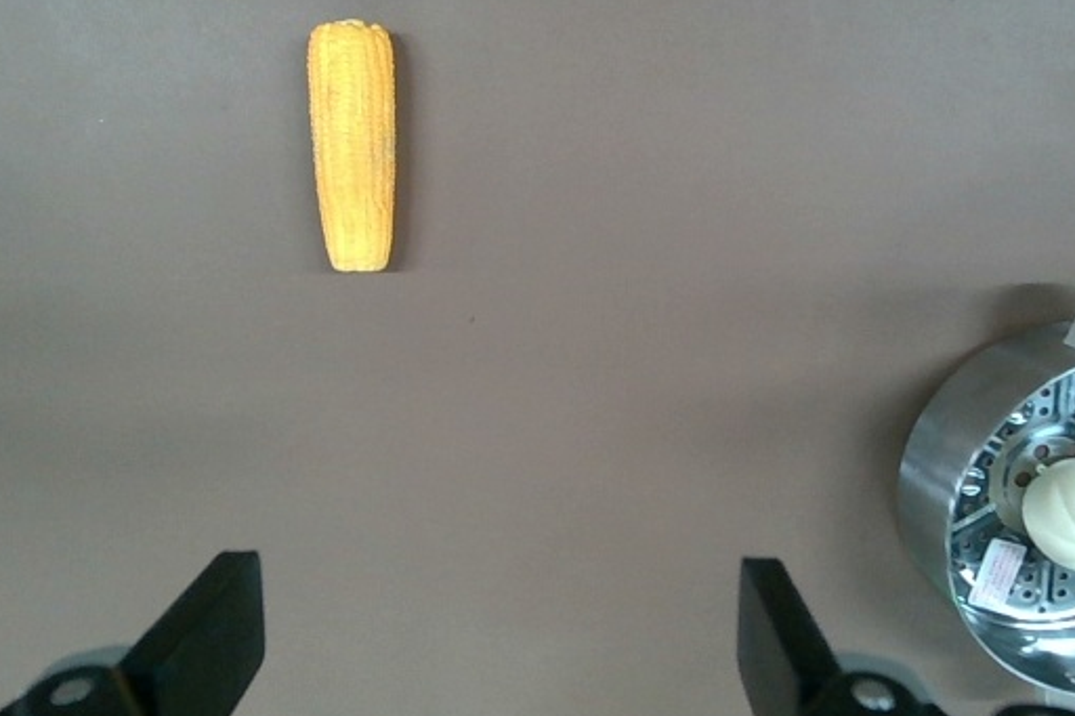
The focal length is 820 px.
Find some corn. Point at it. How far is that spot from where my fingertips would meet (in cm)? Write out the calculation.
Where the fingertips would meet: at (508, 576), depth ≈ 16.4 cm
Corn: at (349, 51), depth ≈ 48.3 cm
Forward = object depth - fingertip depth = 48.3 - 16.4 = 31.9 cm
Right of the fingertips ≈ -11.6 cm
Down from the fingertips ≈ -19.6 cm
Straight-line distance = √(forward² + right² + down²) = √(31.9² + (-11.6)² + (-19.6)²) = 39.2 cm
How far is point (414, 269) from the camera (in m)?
0.555
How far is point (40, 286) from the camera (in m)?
0.553
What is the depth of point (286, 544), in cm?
59.3
